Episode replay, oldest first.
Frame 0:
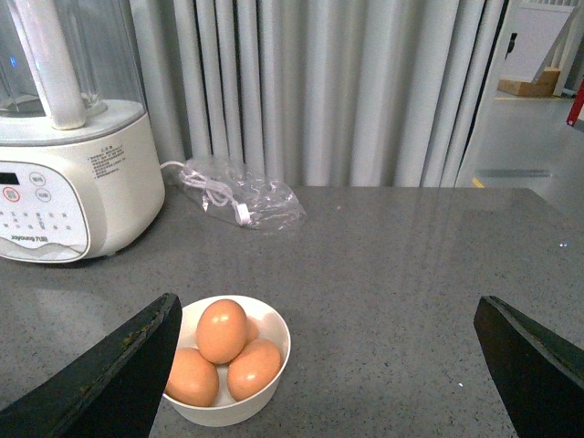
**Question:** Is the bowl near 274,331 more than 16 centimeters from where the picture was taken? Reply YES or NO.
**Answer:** YES.

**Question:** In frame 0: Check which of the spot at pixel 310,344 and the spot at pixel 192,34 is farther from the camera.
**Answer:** The spot at pixel 192,34.

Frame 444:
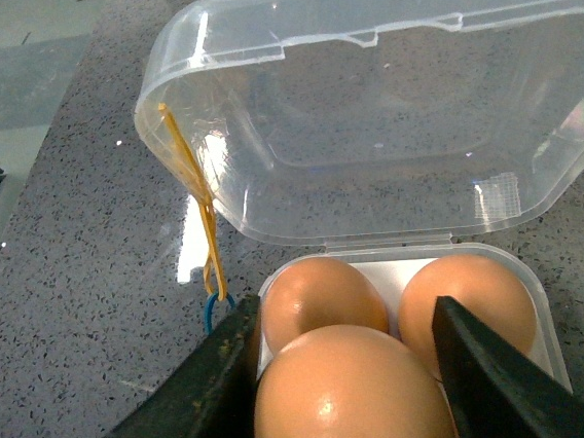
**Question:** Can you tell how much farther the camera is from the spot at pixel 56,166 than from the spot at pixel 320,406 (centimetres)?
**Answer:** 20.6 centimeters.

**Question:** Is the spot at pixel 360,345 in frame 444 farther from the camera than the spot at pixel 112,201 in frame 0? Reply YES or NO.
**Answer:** NO.

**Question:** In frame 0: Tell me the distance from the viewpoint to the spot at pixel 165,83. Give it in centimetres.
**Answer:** 59.4 centimeters.

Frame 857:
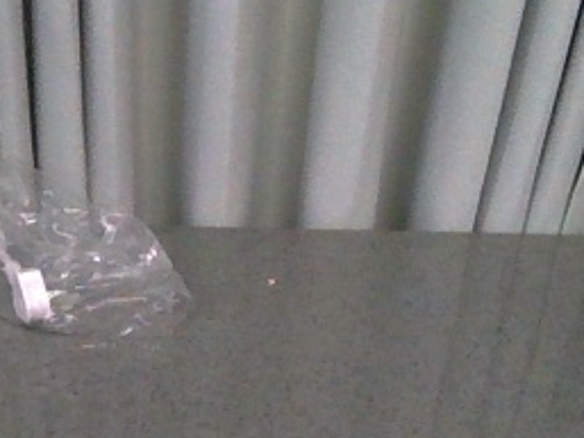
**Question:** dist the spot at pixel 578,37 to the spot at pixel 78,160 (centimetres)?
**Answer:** 36.3 centimeters.

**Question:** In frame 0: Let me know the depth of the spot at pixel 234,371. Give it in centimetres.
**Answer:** 29.7 centimeters.

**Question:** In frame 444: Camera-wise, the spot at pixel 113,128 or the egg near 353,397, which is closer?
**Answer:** The egg near 353,397.

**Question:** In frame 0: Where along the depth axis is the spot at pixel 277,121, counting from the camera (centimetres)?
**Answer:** 62.9 centimeters.

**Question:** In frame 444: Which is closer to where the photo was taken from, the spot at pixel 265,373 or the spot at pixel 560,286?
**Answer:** The spot at pixel 265,373.

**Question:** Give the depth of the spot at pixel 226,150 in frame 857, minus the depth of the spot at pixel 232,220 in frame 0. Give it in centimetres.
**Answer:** 10.3 centimeters.

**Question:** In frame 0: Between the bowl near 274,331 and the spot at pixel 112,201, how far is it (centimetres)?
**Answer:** 26.2 centimeters.

